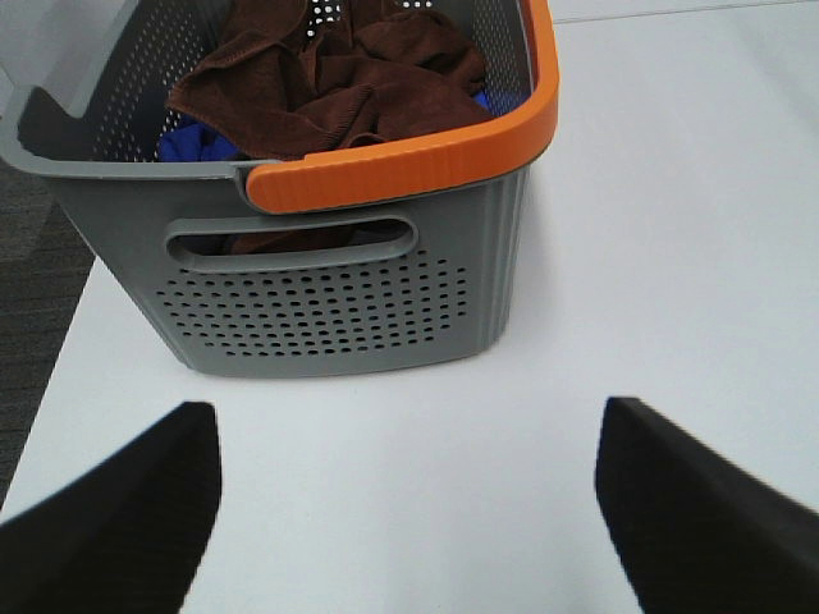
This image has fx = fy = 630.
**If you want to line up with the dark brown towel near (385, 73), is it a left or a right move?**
Left.

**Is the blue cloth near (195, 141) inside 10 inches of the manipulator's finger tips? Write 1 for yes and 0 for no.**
0

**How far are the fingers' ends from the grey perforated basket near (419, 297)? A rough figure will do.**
Approximately 23 centimeters.

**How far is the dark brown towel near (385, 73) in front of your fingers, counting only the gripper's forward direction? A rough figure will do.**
Approximately 40 centimeters.

